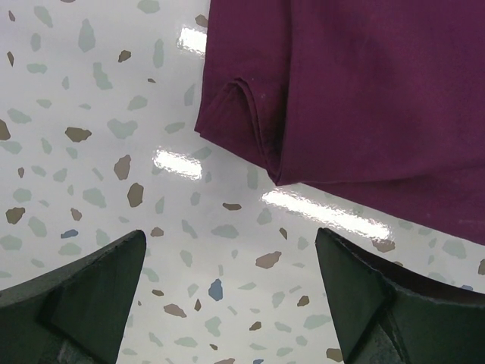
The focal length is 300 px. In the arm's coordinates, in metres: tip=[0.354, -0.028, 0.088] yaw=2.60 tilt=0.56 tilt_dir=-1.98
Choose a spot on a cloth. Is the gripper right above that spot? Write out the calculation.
Cloth: at (352, 98)
Where the gripper would land: (243, 189)
Error right in the image ≈ 0.072 m
Error up in the image ≈ 0.066 m
Image right, in the arm's axes = (cos(yaw), sin(yaw)) = (cos(2.60), sin(2.60)) = (-0.857, 0.516)
Image up, in the arm's axes = (-sin(yaw), cos(yaw)) = (-0.516, -0.857)
Move = error right × image right + error up × image up = 0.072 × (-0.857, 0.516) + 0.066 × (-0.516, -0.857) = (-0.096, -0.019) m
New position = tip + move = (0.354, -0.028) + (-0.096, -0.019) = (0.258, -0.047) m
Distance to move = √((-0.096)² + (-0.019)²) = 0.098 m
Lined up (within 0.02 m)? 0.098 ≥ 0.02, so no
